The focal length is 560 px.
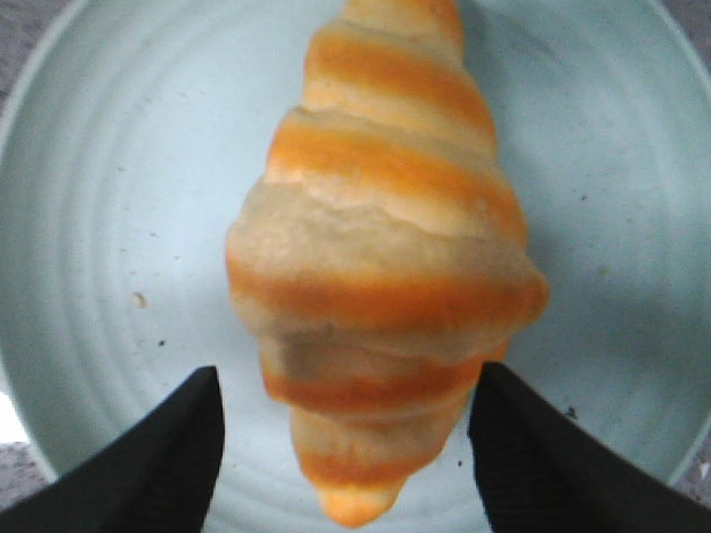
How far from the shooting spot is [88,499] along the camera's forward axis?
0.068 meters

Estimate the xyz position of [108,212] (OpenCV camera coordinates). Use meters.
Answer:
(-0.072, -0.016, 0.164)

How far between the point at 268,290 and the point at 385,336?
0.090 feet

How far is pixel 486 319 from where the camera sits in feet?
0.413

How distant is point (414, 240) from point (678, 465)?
0.100 m

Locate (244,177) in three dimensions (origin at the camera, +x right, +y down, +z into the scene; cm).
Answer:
(-3.3, -2.7, 16.9)

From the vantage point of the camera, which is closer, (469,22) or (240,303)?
(240,303)

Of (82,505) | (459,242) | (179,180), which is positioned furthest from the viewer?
(179,180)

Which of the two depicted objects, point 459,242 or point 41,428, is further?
point 41,428

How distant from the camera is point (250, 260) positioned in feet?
0.416

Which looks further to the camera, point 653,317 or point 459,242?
point 653,317

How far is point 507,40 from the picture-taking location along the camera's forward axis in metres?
0.169

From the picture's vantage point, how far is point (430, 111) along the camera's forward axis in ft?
0.444

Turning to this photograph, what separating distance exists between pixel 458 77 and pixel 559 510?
108mm

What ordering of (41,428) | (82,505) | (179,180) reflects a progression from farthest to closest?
1. (179,180)
2. (41,428)
3. (82,505)

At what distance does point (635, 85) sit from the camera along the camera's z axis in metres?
0.161

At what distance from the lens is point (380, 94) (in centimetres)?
13.5

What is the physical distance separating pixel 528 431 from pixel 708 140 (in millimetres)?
114

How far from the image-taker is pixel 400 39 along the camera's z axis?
0.143 metres

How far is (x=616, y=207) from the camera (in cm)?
17.2

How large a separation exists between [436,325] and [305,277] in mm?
30

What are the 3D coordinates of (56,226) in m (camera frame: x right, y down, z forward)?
(-0.083, -0.011, 0.156)
